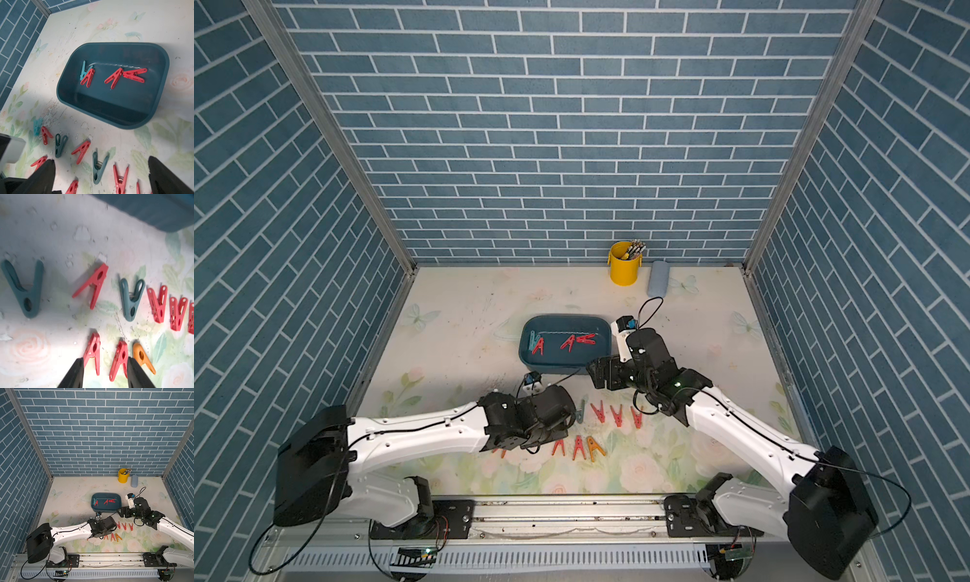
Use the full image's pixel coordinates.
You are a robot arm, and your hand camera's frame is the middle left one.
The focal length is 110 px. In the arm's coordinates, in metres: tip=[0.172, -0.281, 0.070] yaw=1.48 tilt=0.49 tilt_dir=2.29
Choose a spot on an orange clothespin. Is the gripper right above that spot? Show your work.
Orange clothespin: pixel (143, 356)
Spot straight below the gripper: (90, 330)
Offset right in the picture ≈ 0.079 m
Offset up in the picture ≈ -0.046 m
Picture right, in the arm's axes = (cos(yaw), sin(yaw)) = (cos(1.48), sin(1.48)) = (0.091, 0.996)
Picture up, in the arm's axes = (-sin(yaw), cos(yaw)) = (-0.996, 0.091)
Move = offset right × picture right + offset up × picture up = 0.079 × (0.091, 0.996) + (-0.046) × (-0.996, 0.091) = (0.053, 0.074) m
New position = tip + move = (0.172, -0.281) + (0.053, 0.074) = (0.225, -0.207) m
Distance to move = √(0.053² + 0.074²) = 0.091 m
Lined up (within 0.02 m)? 0.091 ≥ 0.02, so no
